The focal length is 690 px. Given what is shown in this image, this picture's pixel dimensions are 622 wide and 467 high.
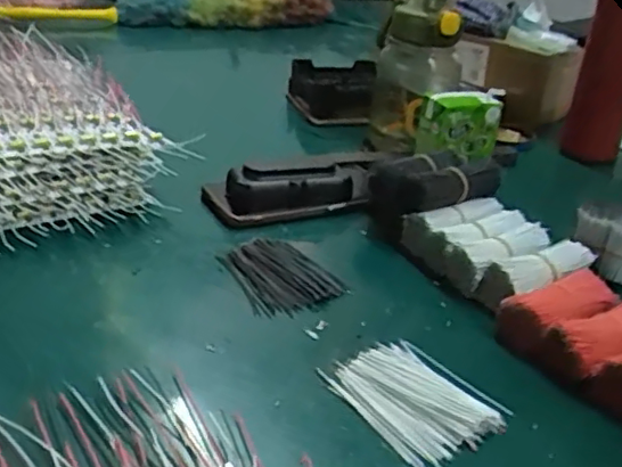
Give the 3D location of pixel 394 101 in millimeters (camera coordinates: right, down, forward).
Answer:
(92, -144, 750)

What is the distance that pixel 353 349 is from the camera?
0.425 metres

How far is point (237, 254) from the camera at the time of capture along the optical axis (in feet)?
1.691

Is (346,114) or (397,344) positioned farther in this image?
(346,114)

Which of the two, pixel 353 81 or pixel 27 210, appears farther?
pixel 353 81

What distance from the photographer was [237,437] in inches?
13.58

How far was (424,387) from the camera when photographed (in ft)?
1.274

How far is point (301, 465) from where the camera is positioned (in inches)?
13.29

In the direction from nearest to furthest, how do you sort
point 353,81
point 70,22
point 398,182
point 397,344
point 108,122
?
point 397,344, point 398,182, point 108,122, point 353,81, point 70,22

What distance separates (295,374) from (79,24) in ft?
3.147

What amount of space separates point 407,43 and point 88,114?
31.5 cm

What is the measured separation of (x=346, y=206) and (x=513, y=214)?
14.3cm

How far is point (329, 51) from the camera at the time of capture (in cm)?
115.4

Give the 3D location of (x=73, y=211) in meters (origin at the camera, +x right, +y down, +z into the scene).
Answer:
(-0.187, -0.017, 0.543)

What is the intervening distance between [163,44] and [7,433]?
3.100ft

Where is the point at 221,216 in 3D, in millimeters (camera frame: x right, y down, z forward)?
(-76, -14, 584)

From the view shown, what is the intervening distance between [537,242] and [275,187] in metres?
0.220

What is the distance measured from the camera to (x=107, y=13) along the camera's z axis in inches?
45.13

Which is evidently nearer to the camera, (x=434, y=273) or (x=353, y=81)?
(x=434, y=273)

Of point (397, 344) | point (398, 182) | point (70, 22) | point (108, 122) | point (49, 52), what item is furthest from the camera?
point (70, 22)

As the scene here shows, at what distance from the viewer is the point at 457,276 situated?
50.0cm

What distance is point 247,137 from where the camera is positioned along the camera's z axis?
1276 millimetres

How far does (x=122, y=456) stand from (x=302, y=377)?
0.115 metres
